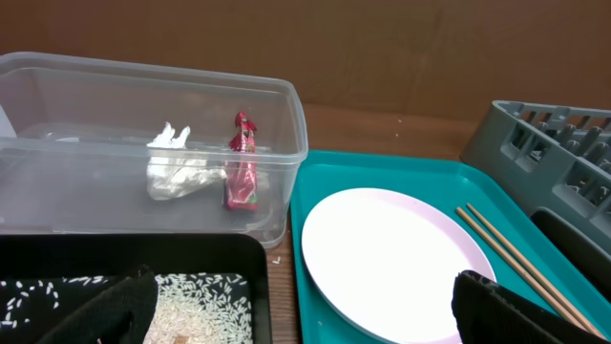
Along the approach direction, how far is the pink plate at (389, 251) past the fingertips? roughly 17.8cm
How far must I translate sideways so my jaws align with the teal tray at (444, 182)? 19.9cm to the right
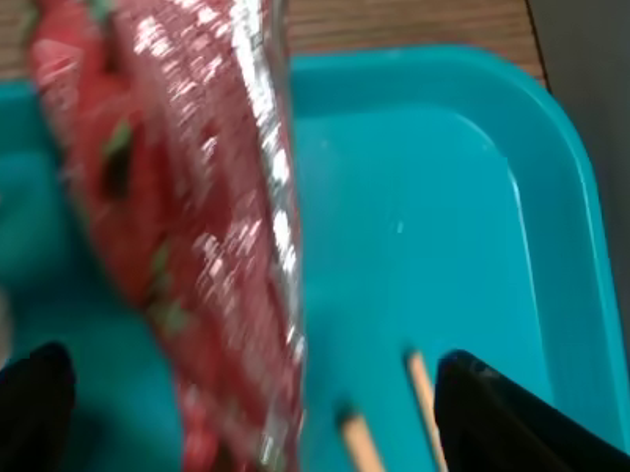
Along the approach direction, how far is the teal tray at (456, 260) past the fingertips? roughly 6.4cm
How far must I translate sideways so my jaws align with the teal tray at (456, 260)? 6.3cm to the right
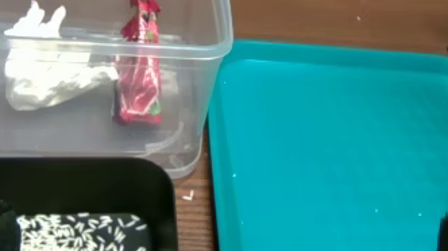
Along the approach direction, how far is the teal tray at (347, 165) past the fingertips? roughly 20.3cm
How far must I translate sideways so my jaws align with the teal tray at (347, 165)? 9.1cm to the right
